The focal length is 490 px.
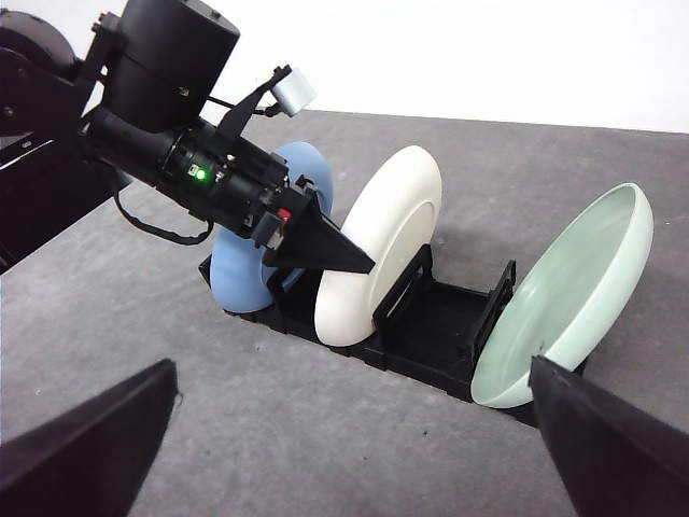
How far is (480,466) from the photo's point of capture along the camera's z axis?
15.30 inches

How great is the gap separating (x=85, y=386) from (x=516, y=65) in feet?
2.33

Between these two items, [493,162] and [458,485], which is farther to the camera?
[493,162]

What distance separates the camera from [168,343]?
585 millimetres

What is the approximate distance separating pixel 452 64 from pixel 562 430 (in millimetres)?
759

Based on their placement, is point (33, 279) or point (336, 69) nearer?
point (33, 279)

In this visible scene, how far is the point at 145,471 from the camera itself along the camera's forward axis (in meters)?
0.10

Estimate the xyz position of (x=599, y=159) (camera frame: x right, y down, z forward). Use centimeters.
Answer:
(32.1, -12.7, 64.2)

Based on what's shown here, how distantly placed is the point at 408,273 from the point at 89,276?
0.53 metres

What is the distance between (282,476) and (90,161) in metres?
0.29

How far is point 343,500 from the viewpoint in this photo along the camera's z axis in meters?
0.39

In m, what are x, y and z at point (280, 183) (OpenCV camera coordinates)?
(-0.052, -0.052, 0.347)

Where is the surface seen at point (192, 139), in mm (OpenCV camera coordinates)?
(-109, -80, 331)

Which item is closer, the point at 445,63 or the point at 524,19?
the point at 524,19

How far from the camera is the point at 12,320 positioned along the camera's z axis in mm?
702

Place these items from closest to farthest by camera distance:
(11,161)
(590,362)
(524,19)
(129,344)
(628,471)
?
(628,471), (590,362), (129,344), (524,19), (11,161)

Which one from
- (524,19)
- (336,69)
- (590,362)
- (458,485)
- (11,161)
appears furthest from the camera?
(11,161)

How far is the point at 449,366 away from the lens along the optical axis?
0.46 metres

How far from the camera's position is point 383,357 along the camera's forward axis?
18.41 inches

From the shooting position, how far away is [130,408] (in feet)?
0.31

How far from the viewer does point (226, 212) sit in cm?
34.9

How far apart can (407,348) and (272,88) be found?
0.28m

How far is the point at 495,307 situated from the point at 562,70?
0.42 meters
